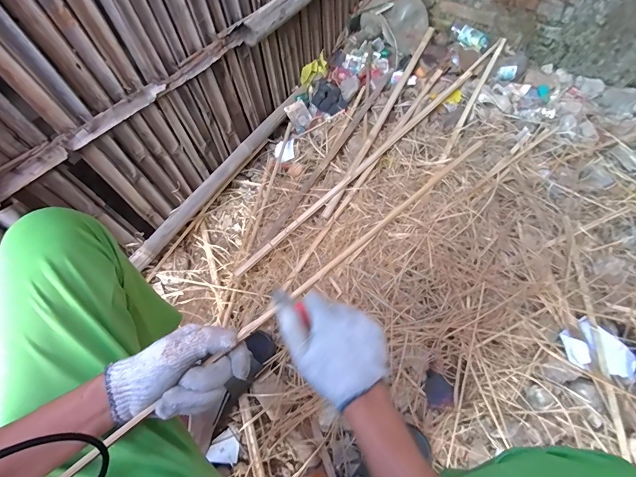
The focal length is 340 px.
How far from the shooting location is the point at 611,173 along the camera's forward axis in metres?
1.010

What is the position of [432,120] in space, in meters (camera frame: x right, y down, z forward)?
(0.373, -0.383, 1.107)

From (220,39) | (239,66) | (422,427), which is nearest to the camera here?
(422,427)

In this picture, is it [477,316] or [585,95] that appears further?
[585,95]

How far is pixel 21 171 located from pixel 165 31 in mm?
399

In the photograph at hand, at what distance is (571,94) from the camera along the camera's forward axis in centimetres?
115.7

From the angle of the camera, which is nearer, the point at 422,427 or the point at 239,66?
the point at 422,427

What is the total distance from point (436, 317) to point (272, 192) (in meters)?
0.587

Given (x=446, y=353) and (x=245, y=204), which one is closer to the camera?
(x=446, y=353)

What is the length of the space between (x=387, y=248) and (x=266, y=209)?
1.198 feet

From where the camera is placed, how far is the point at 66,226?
0.450 m

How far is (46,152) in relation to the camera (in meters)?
0.634

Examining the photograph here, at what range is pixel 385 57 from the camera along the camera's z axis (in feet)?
4.159

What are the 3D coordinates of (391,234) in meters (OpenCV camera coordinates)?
(0.192, -0.010, 0.895)

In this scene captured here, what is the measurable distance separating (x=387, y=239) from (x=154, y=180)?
0.613 metres

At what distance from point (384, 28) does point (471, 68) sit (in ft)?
1.132

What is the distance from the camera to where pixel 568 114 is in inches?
43.02

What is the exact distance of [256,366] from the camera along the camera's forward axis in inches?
29.78

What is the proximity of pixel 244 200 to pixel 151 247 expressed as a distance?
0.305 metres

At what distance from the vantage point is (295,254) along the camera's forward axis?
36.19 inches

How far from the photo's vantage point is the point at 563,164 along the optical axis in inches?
39.72

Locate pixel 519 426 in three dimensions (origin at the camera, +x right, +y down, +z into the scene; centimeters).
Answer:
(40.9, 38.2, 69.3)

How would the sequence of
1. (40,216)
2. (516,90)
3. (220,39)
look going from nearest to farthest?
(40,216) < (220,39) < (516,90)
